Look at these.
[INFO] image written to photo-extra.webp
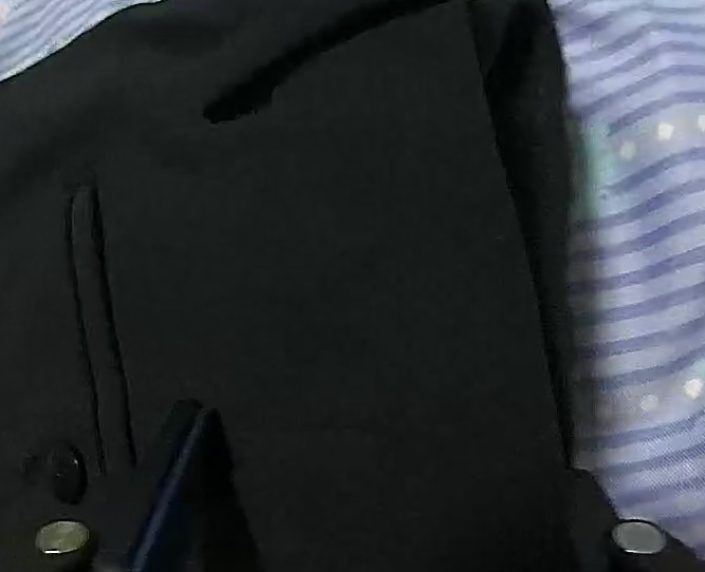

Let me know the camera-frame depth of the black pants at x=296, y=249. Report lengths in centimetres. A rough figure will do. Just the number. 13
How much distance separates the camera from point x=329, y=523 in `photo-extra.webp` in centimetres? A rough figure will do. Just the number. 11
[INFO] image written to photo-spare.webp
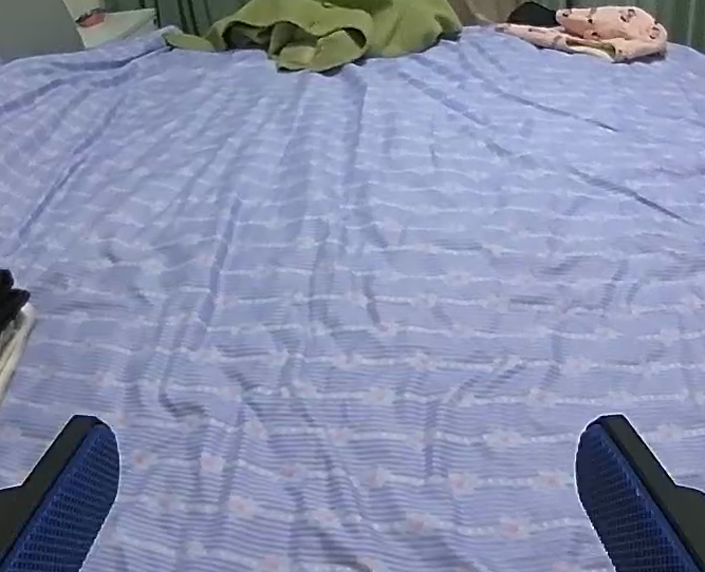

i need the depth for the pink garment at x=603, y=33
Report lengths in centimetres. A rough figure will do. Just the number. 148
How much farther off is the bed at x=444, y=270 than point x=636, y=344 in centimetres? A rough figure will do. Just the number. 12
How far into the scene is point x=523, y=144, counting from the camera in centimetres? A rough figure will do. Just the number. 107
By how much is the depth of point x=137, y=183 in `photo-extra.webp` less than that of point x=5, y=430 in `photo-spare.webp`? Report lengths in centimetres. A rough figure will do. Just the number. 51
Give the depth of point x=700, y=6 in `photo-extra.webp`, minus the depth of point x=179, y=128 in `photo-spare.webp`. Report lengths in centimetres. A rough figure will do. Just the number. -110
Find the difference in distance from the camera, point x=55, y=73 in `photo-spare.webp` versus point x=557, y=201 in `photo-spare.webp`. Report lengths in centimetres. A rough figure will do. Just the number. 40
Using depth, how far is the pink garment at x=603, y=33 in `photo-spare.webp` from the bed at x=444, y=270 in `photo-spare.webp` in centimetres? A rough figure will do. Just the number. 105
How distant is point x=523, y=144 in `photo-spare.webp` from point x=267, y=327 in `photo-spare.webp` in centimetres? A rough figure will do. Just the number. 57
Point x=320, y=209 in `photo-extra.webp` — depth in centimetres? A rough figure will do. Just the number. 13
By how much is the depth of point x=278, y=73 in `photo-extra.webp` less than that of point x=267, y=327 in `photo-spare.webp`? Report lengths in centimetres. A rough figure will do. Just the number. 63
